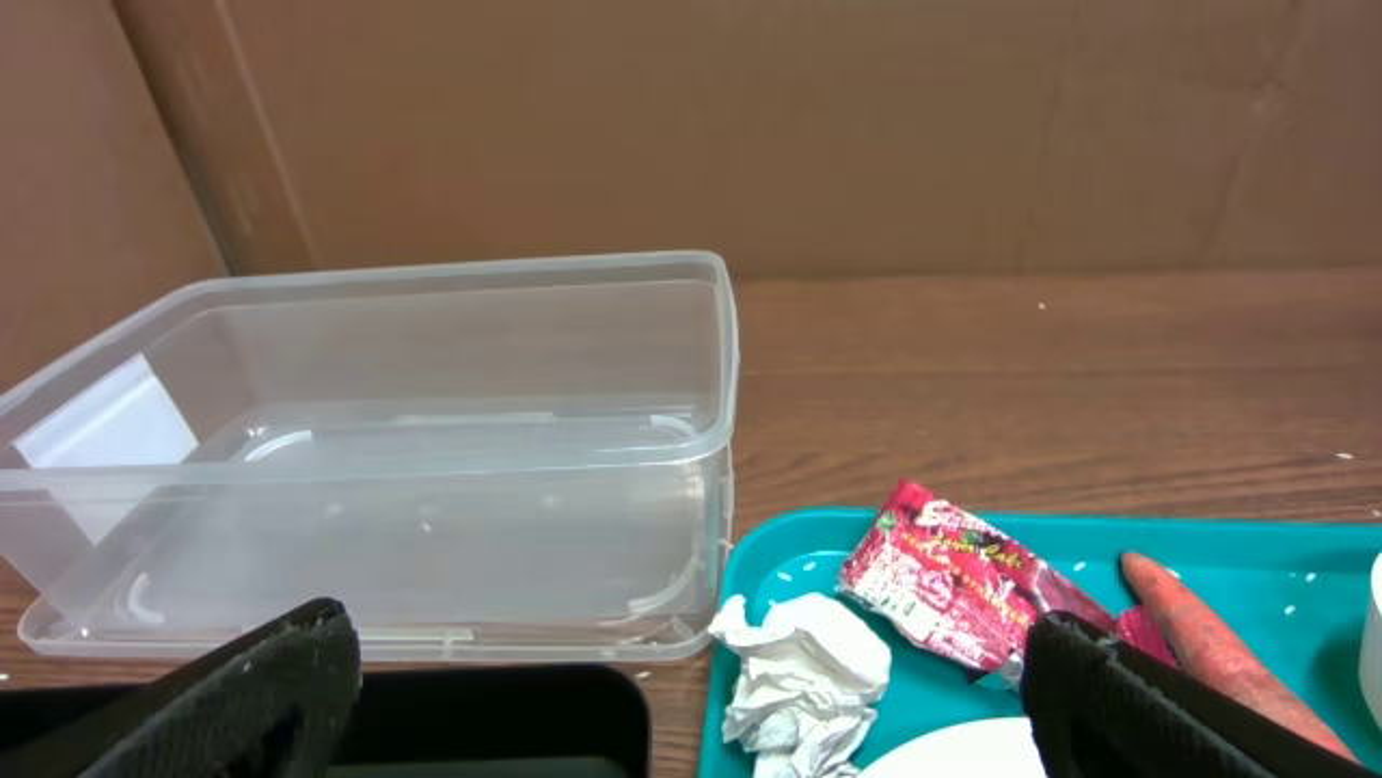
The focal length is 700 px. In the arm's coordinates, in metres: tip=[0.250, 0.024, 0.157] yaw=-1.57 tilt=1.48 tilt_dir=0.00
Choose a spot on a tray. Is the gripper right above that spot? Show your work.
Tray: at (1279, 573)
Spot straight below the gripper: below the picture
Offset right in the picture ~ 0.248 m
Offset up in the picture ~ 0.152 m
Picture right, in the arm's axes = (cos(yaw), sin(yaw)) = (cos(-1.57), sin(-1.57)) = (0.001, -1.000)
Picture up, in the arm's axes = (-sin(yaw), cos(yaw)) = (1.000, 0.001)
Move = offset right * picture right + offset up * picture up = 0.248 * (0.001, -1.000) + 0.152 * (1.000, 0.001) = (0.152, -0.248) m
New position = tip + move = (0.250, 0.024) + (0.152, -0.248) = (0.402, -0.224) m
Length of the move = sqrt(0.152**2 + (-0.248)**2) = 0.291 m
Lined up (within 0.02 m)? 0.291 >= 0.02, so no
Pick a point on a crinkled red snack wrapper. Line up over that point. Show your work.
Crinkled red snack wrapper: at (938, 571)
Spot straight below the gripper: below the picture
Offset right in the picture ~ 0.096 m
Offset up in the picture ~ 0.145 m
Picture right, in the arm's axes = (cos(yaw), sin(yaw)) = (cos(-1.57), sin(-1.57)) = (0.001, -1.000)
Picture up, in the arm's axes = (-sin(yaw), cos(yaw)) = (1.000, 0.001)
Move = offset right * picture right + offset up * picture up = 0.096 * (0.001, -1.000) + 0.145 * (1.000, 0.001) = (0.145, -0.096) m
New position = tip + move = (0.250, 0.024) + (0.145, -0.096) = (0.395, -0.072) m
Length of the move = sqrt(0.145**2 + (-0.096)**2) = 0.174 m
Already lined up (within 0.02 m)? 0.174 >= 0.02, so no
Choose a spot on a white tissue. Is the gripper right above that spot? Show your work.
White tissue: at (817, 660)
Spot straight below the gripper: below the picture
Offset right in the picture ~ 0.038 m
Offset up in the picture ~ 0.096 m
Picture right, in the arm's axes = (cos(yaw), sin(yaw)) = (cos(-1.57), sin(-1.57)) = (0.001, -1.000)
Picture up, in the arm's axes = (-sin(yaw), cos(yaw)) = (1.000, 0.001)
Move = offset right * picture right + offset up * picture up = 0.038 * (0.001, -1.000) + 0.096 * (1.000, 0.001) = (0.096, -0.038) m
New position = tip + move = (0.250, 0.024) + (0.096, -0.038) = (0.346, -0.014) m
Length of the move = sqrt(0.096**2 + (-0.038)**2) = 0.103 m
Lined up (within 0.02 m)? 0.103 >= 0.02, so no
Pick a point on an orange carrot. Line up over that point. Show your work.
Orange carrot: at (1221, 662)
Spot straight below the gripper: below the picture
Offset right in the picture ~ 0.180 m
Offset up in the picture ~ 0.095 m
Picture right, in the arm's axes = (cos(yaw), sin(yaw)) = (cos(-1.57), sin(-1.57)) = (0.001, -1.000)
Picture up, in the arm's axes = (-sin(yaw), cos(yaw)) = (1.000, 0.001)
Move = offset right * picture right + offset up * picture up = 0.180 * (0.001, -1.000) + 0.095 * (1.000, 0.001) = (0.095, -0.180) m
New position = tip + move = (0.250, 0.024) + (0.095, -0.180) = (0.345, -0.156) m
Length of the move = sqrt(0.095**2 + (-0.180)**2) = 0.204 m
Already lined up (within 0.02 m)? 0.204 >= 0.02, so no
